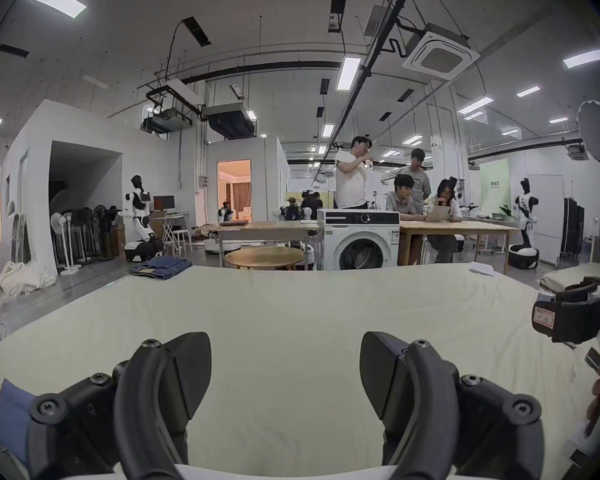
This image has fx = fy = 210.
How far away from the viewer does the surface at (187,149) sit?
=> 5.163m
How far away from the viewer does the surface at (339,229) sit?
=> 1.442m
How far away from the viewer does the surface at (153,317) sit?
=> 0.475m
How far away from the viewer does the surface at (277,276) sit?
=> 0.923m
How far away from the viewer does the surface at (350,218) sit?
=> 1.433m
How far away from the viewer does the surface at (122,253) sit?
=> 3.361m
